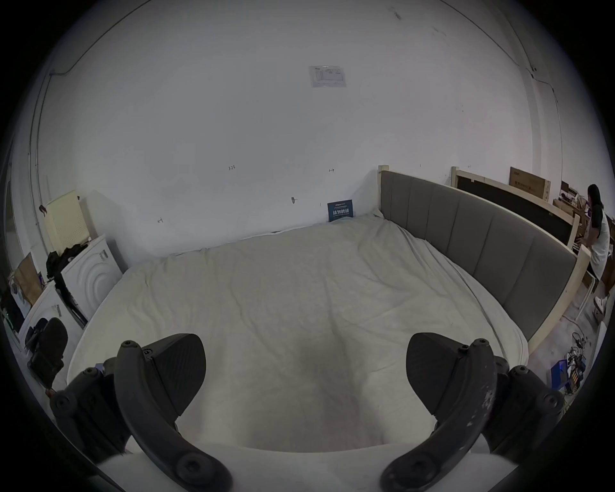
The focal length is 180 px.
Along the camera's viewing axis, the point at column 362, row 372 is 36.1cm out.
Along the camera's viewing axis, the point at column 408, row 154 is 110.7cm out.
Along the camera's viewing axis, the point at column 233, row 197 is 106.8cm out.
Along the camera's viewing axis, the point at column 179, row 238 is 111.2cm out.
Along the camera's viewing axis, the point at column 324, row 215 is 123.0cm out.
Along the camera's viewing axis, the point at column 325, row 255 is 82.7cm out.
